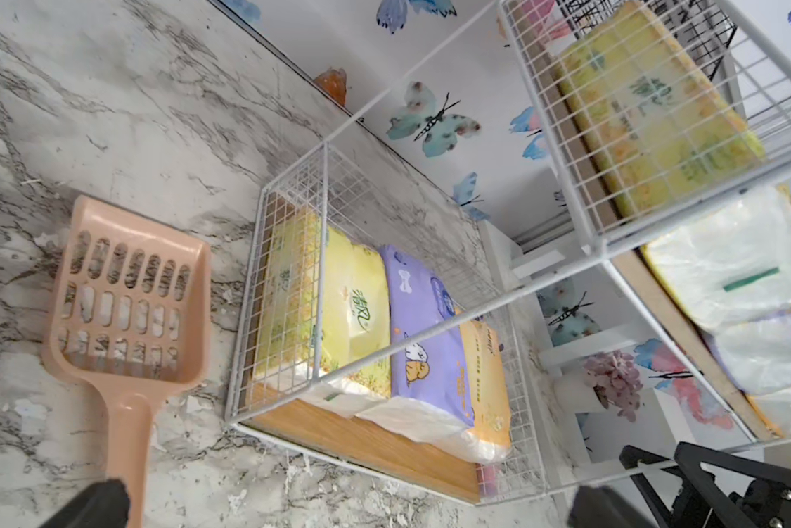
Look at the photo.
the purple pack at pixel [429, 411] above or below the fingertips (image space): Above.
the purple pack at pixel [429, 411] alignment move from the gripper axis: 2.4 in to the right and 7.2 in down.
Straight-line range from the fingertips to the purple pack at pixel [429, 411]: 11.0 in.
